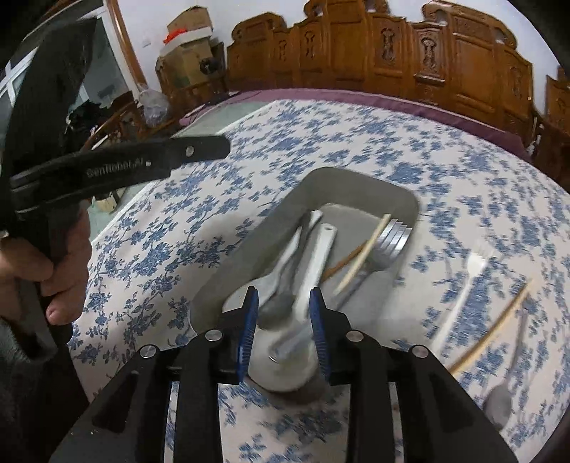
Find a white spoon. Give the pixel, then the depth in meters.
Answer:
(314,264), 0.188 meters

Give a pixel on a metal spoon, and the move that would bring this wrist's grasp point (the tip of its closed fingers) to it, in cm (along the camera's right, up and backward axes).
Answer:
(285, 289), offset (0.1, -1.0, -7.6)

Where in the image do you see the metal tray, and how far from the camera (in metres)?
(342, 185), 0.235 metres

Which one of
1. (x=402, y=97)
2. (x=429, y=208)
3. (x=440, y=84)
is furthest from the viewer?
(x=402, y=97)

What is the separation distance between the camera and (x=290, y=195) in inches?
8.38

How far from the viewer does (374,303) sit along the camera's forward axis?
0.177 m

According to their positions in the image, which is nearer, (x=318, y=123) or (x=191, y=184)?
(x=191, y=184)

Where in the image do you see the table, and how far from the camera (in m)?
(285,135), 0.423 m

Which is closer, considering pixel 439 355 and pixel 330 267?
pixel 439 355

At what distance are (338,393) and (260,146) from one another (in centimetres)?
42.5

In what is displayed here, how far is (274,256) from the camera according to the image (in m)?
0.229

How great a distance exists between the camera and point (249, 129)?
0.492 m

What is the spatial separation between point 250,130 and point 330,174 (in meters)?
0.352

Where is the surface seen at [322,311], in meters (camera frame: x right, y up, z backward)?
(0.018, -0.033, -0.098)

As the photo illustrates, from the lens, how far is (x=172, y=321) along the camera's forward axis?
20.6cm

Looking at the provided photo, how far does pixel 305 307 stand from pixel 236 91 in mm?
1830

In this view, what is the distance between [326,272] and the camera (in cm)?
20.5

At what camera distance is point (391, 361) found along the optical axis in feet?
0.211

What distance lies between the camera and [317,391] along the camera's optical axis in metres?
0.141

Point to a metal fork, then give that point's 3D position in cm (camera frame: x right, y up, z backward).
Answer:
(388, 242), at (10.7, -0.2, -20.6)

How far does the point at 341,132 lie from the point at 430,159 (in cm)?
18.5

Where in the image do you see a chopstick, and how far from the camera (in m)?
(363,253), 0.200 m

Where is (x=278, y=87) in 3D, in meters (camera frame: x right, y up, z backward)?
(-0.034, 1.051, -1.247)
